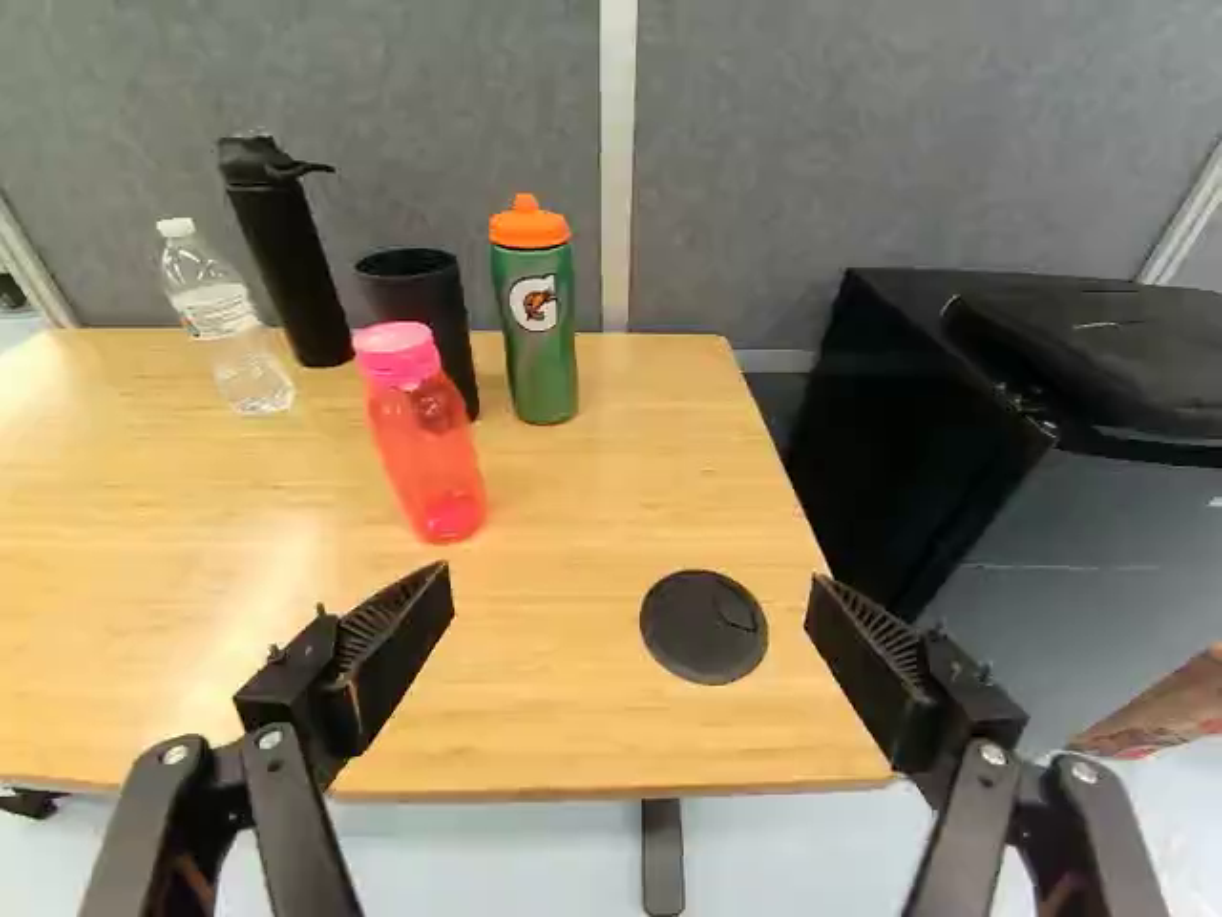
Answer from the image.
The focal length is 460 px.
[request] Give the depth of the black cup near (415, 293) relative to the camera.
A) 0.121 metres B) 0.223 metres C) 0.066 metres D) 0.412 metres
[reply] D)
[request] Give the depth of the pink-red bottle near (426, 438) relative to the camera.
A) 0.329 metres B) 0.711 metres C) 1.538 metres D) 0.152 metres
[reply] A)
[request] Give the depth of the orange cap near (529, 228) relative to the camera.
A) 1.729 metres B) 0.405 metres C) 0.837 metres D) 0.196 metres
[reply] B)
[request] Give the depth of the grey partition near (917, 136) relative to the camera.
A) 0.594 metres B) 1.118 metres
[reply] A)
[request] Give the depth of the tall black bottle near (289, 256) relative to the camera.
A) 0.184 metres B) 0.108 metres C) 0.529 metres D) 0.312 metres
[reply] C)
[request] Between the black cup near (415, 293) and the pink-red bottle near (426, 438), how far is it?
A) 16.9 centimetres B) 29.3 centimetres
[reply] A)
